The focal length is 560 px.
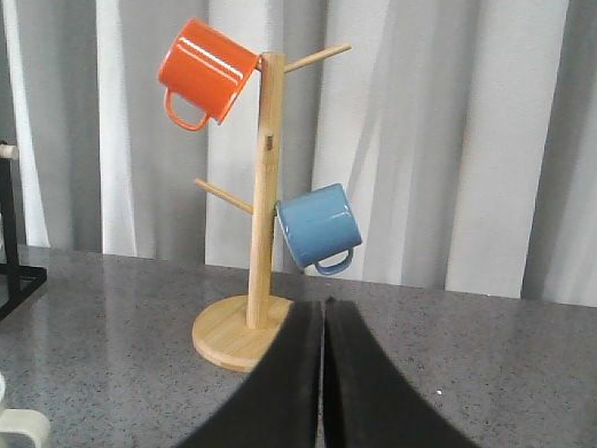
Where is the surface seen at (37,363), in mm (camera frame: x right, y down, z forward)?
(-239, 128, 537)

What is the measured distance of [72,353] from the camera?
0.555 metres

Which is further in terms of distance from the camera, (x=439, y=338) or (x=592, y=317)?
(x=592, y=317)

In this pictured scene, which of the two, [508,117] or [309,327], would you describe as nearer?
[309,327]

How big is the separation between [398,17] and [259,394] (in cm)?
57.7

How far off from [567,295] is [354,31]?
1.386 ft

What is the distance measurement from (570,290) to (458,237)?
15.7 cm

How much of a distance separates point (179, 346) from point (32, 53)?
38.0 centimetres

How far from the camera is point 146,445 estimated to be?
45.3cm

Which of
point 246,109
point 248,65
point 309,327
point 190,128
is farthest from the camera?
point 246,109

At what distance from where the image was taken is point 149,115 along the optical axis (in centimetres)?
68.8

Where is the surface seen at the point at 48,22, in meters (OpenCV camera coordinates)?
(-0.288, -0.233, 0.662)

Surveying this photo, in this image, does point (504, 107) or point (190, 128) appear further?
point (504, 107)

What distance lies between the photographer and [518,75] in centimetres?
60.8

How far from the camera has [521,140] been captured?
634 millimetres

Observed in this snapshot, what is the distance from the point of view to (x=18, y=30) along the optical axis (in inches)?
25.24

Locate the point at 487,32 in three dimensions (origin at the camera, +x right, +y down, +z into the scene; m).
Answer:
(0.206, -0.209, 0.605)

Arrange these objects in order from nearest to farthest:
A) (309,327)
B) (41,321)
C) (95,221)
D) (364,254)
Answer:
(309,327)
(41,321)
(364,254)
(95,221)

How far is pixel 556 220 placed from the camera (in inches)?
27.11

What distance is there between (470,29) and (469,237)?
24.8cm

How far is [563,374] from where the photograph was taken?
57.4 cm

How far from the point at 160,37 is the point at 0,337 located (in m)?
0.366

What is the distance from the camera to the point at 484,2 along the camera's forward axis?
1.967 feet
